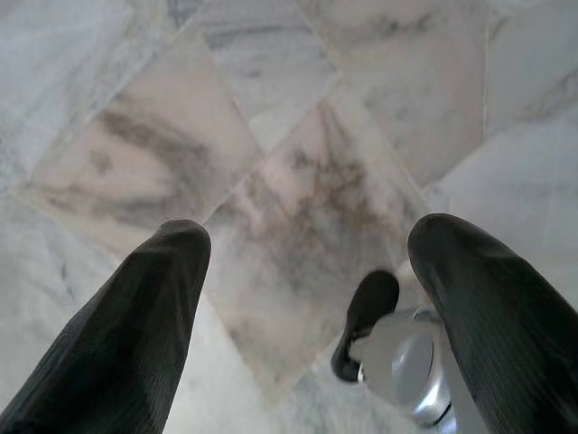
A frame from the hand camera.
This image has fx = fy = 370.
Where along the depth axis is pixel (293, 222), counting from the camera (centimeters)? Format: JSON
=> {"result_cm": 66.0}
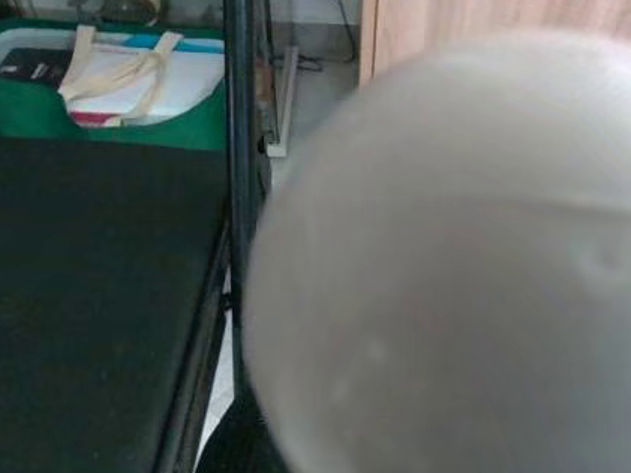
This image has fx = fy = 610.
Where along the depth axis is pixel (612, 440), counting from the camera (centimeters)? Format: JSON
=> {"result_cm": 6.5}
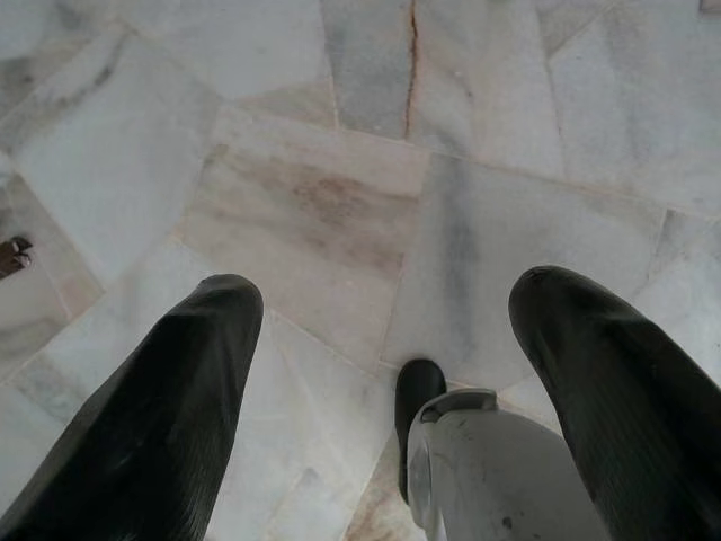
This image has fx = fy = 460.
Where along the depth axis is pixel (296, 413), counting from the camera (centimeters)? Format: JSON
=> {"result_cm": 64.7}
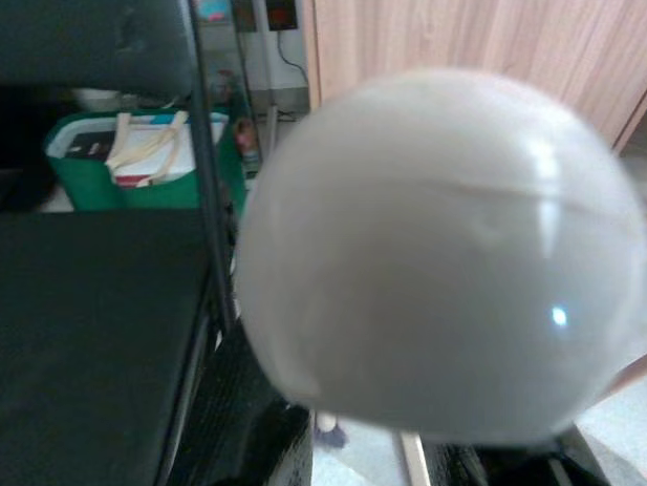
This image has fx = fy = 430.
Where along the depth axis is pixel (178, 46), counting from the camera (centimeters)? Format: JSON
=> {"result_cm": 35.6}
